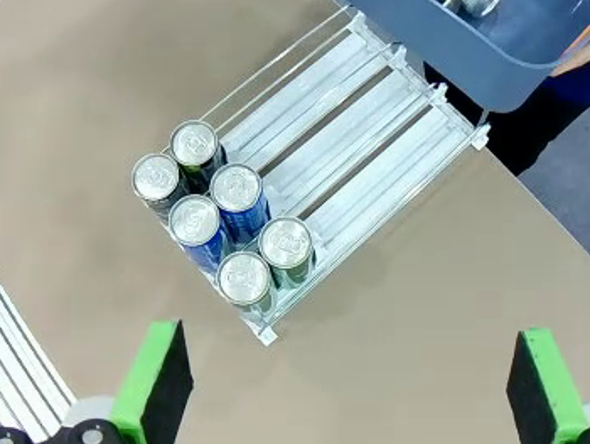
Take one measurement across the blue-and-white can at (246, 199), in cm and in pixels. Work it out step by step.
Real span: about 4.7 cm
Opposite edges: (219, 212), (262, 192)
Apparent span = sqrt((262 - 219)^2 + (212 - 192)^2) = 47 px
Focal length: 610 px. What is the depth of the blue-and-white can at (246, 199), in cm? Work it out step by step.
Depth = focal length * real span / apparent span = 610 * 4.7 / 47 = 61.0 cm
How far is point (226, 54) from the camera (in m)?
0.809
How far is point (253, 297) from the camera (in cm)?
56.2
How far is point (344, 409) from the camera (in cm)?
66.0
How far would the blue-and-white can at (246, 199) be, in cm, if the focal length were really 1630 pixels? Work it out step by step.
Depth = focal length * real span / apparent span = 1630 * 4.7 / 47 = 163.0 cm
